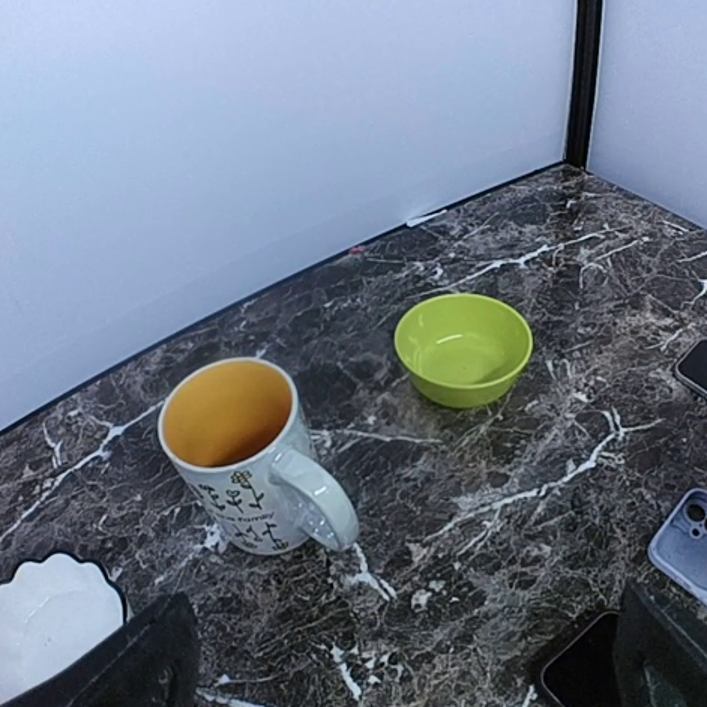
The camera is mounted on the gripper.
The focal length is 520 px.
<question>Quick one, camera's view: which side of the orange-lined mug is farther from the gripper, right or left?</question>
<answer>left</answer>
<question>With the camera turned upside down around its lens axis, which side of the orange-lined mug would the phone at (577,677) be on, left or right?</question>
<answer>left</answer>
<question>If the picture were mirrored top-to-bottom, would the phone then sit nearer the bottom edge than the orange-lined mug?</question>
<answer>no</answer>
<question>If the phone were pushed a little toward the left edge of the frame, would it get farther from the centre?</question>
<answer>no</answer>
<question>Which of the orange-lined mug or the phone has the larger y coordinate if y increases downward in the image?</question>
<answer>the phone</answer>
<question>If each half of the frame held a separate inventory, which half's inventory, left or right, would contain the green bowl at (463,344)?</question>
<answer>right</answer>
